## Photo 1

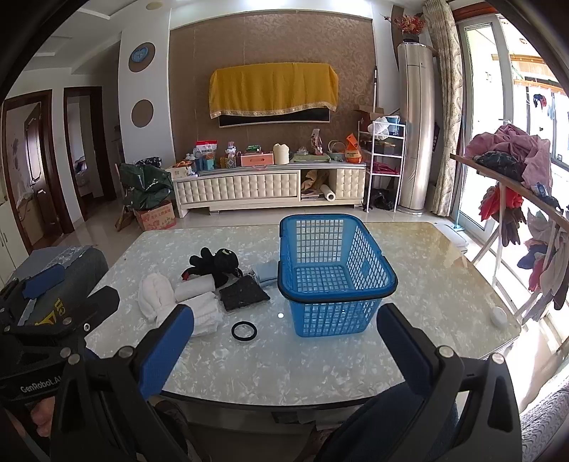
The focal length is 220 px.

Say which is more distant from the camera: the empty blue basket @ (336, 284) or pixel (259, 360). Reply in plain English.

The empty blue basket @ (336, 284) sits farther back.

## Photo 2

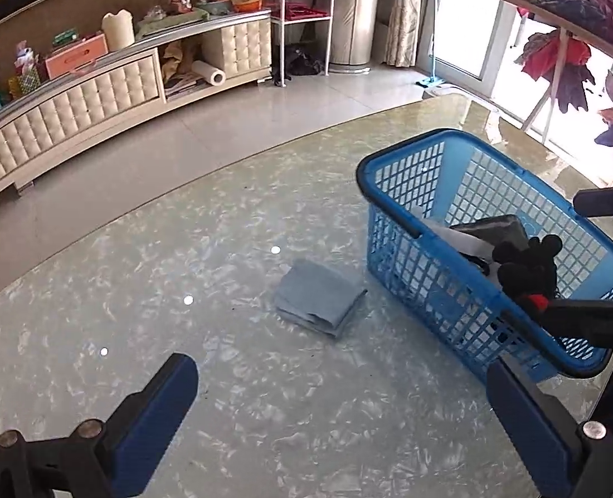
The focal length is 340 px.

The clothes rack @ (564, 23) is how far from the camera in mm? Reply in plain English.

About 439 mm from the camera.

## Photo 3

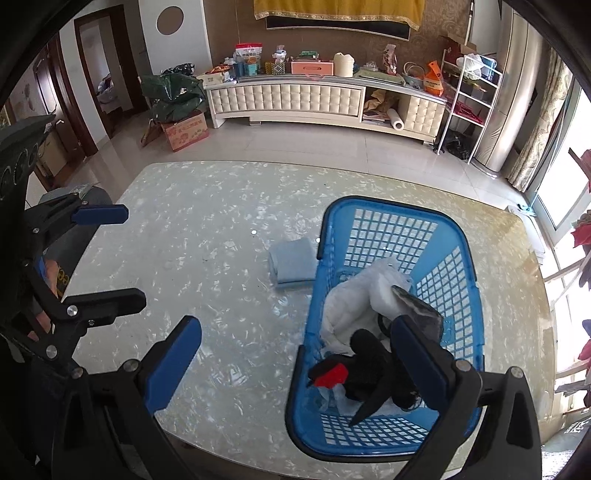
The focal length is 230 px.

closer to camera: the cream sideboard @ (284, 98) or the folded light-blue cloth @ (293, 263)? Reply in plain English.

The folded light-blue cloth is closer to the camera.

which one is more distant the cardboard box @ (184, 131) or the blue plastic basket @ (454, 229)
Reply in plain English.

The cardboard box is the farther one.

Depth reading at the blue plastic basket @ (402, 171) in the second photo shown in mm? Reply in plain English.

329 mm from the camera.

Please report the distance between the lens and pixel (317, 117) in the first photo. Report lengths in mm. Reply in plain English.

Somewhere near 1753 mm.

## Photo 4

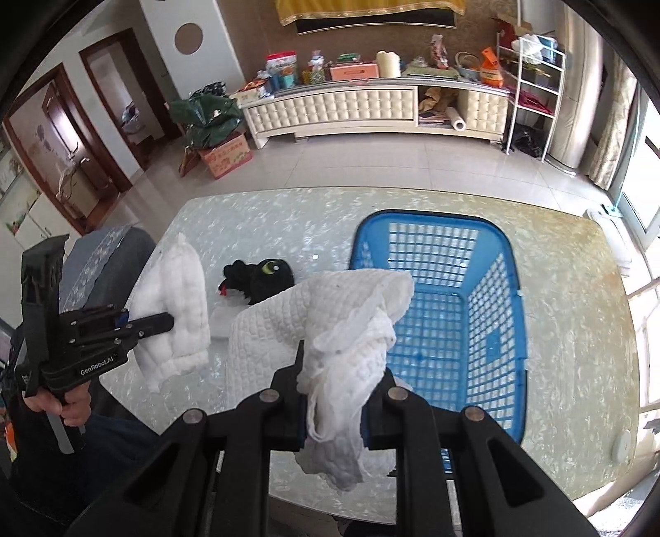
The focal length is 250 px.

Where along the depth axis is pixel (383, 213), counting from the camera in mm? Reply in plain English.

It's about 267 mm away.

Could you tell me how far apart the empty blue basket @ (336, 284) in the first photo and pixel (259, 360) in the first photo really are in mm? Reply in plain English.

242 mm or so.

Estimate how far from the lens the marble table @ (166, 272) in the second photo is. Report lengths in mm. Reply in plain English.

It's about 376 mm away.

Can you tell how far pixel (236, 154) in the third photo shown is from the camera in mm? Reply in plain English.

It's roughly 1296 mm from the lens.

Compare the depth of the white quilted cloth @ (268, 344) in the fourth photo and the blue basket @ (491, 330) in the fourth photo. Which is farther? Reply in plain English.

The blue basket is further away.

